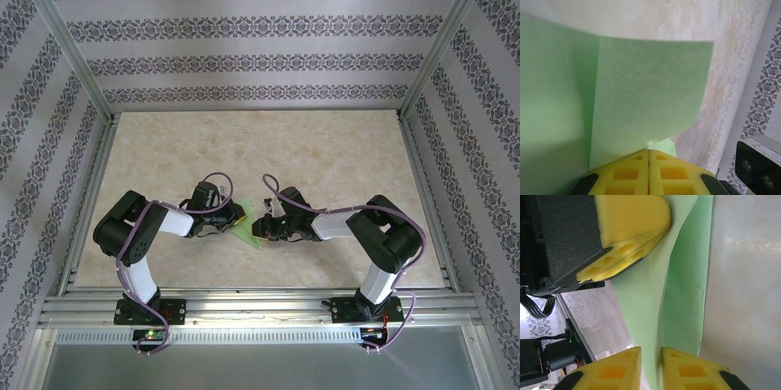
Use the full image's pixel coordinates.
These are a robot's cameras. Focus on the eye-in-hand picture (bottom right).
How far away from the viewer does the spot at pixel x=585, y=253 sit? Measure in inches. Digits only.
3

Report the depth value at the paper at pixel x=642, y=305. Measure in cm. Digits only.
13

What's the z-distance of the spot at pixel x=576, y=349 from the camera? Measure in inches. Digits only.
14

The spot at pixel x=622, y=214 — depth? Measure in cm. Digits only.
7

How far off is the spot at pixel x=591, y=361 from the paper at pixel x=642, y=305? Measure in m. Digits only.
0.26

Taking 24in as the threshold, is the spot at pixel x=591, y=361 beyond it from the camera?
nope

